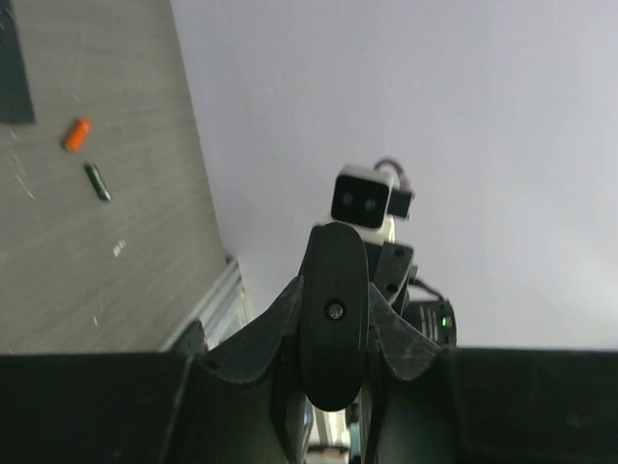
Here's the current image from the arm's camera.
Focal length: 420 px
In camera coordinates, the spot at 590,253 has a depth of 74 centimeters.
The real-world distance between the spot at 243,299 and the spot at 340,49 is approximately 51 centimeters.
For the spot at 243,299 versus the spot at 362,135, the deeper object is the spot at 243,299.
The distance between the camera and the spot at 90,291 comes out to 45 centimeters.
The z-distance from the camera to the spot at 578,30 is 62 centimeters.
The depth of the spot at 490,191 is 73 centimeters.
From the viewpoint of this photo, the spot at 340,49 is 68 centimeters away.
